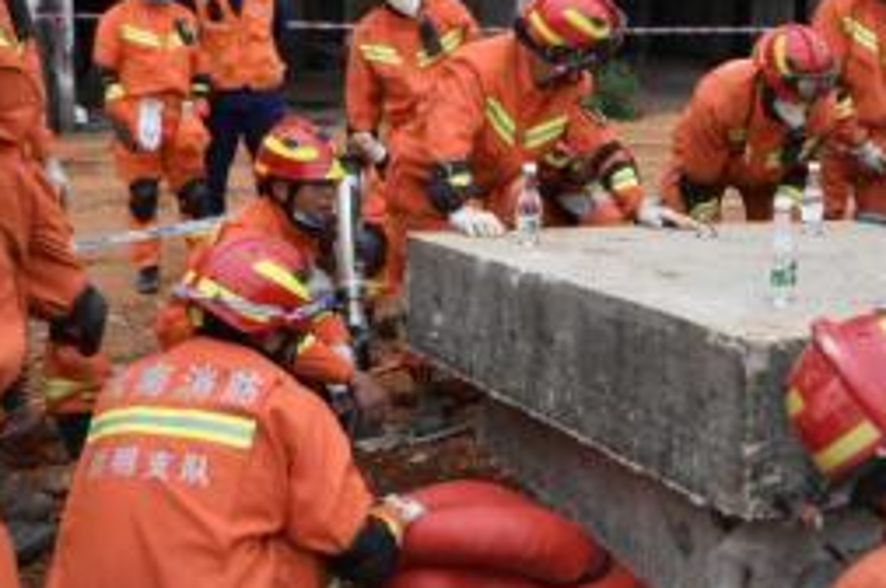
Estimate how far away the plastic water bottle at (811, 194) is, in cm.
575.4
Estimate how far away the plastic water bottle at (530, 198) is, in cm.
522.3
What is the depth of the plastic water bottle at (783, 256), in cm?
391.6
